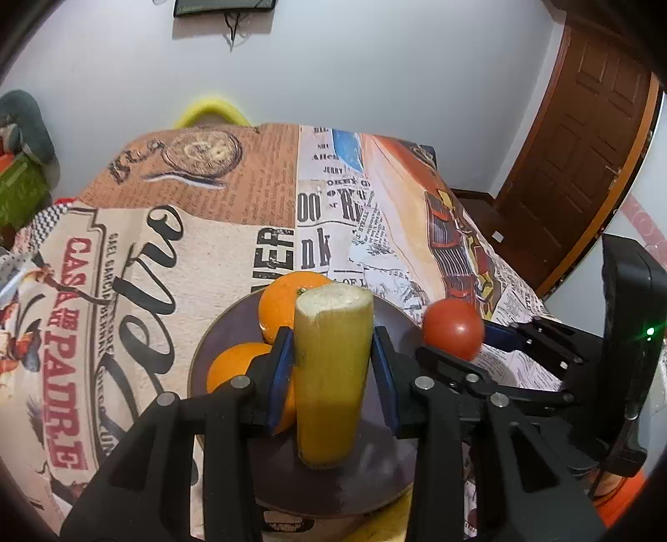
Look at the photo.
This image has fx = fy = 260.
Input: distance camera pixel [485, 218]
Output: Along the camera's viewing axis, pixel [485, 218] is 1.71 meters out.
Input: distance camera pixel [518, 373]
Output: Along the camera's viewing axis, pixel [518, 373] is 0.21 meters out.
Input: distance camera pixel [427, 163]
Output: Along the camera's viewing axis, pixel [427, 163] is 0.46 meters out.
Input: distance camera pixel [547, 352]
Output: Along the camera's viewing axis, pixel [547, 352] is 0.12 meters out.
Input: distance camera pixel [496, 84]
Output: Along the camera's viewing axis, pixel [496, 84] is 1.08 meters out.
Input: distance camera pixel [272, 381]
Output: Along the camera's viewing axis, pixel [272, 381] is 0.08 meters out.
